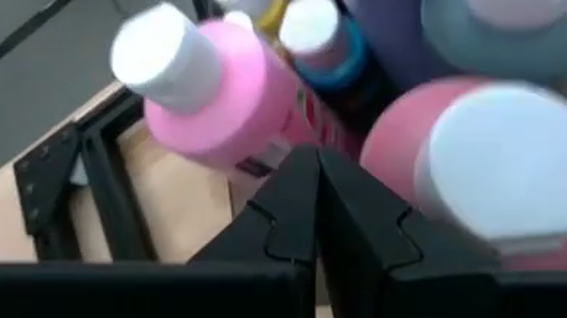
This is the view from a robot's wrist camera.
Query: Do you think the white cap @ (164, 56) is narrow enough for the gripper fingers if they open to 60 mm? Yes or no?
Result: yes
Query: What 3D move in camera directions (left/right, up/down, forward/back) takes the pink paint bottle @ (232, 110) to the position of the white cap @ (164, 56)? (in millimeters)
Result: 19 to the left, then 16 up, then 14 back
